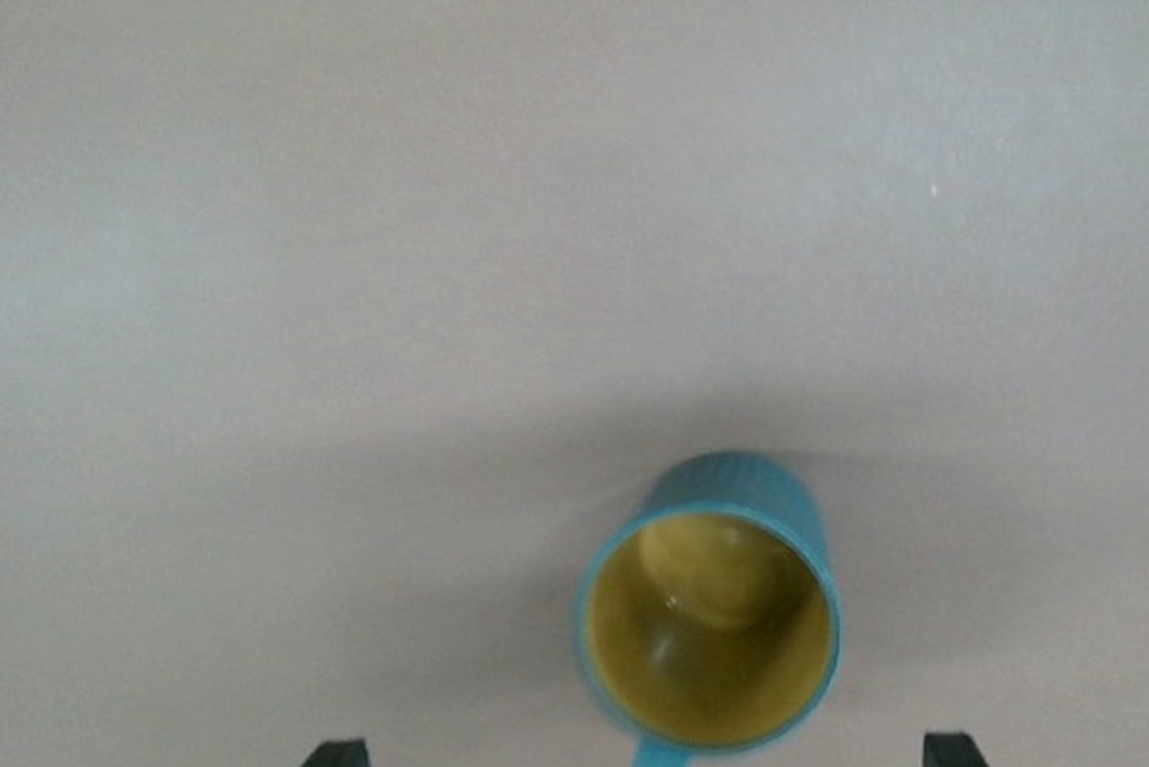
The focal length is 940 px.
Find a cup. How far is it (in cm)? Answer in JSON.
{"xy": [707, 610], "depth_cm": 37.9}
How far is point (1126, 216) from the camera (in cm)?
34.6
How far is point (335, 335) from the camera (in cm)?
38.1
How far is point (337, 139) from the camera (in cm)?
37.0
